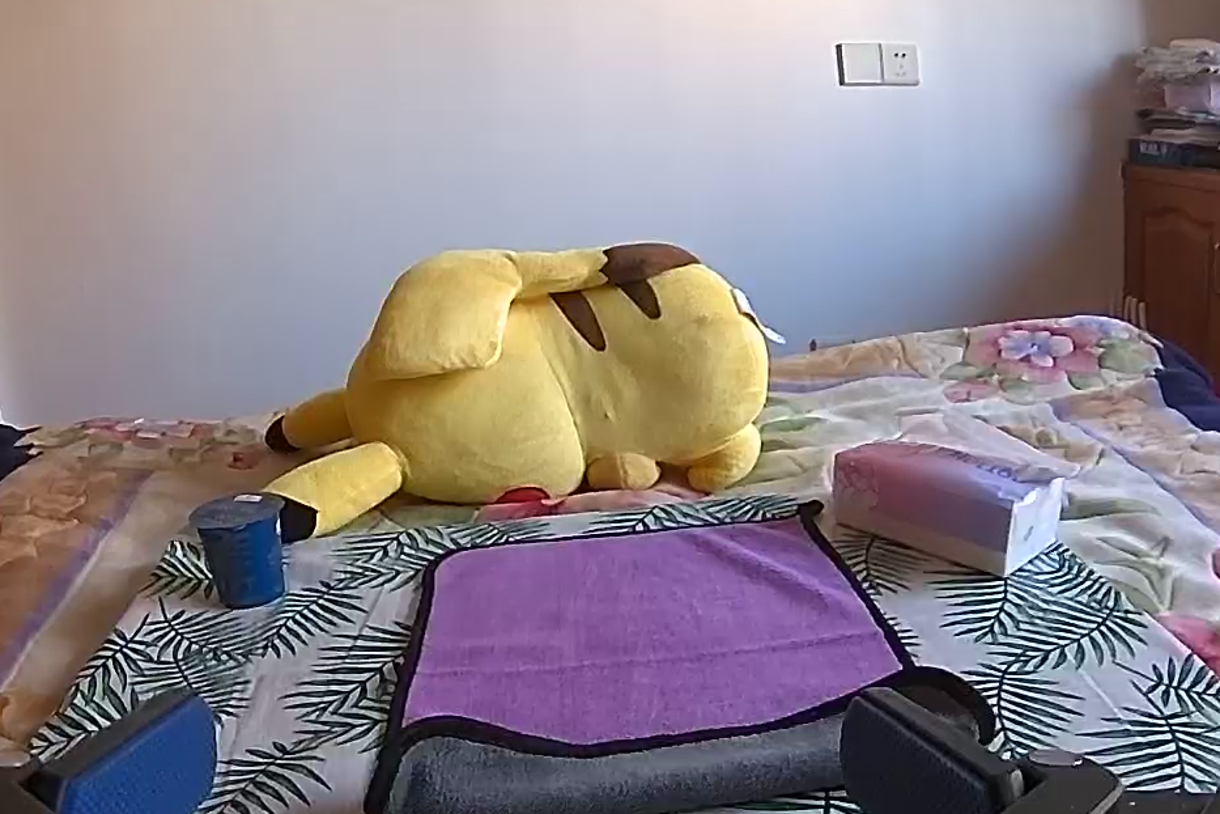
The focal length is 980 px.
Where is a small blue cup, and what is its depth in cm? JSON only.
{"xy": [242, 548], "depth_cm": 65.0}
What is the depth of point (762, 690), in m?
0.509
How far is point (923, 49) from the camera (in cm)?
171.5
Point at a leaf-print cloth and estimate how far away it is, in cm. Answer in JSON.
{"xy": [292, 653], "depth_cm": 60.3}
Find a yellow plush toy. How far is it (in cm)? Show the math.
Position in the image: (566, 391)
Edges: (343, 383), (770, 365)
Size in pixels = sqrt((770 - 343)**2 + (383 - 365)**2) = 427 px
Physical size ~ 39.0 cm
Depth = focal length * physical size / size in pixels = 980 * 39.0 / 427 = 89.5 cm
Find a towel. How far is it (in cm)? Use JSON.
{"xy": [645, 627], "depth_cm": 59.0}
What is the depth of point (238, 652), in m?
0.604
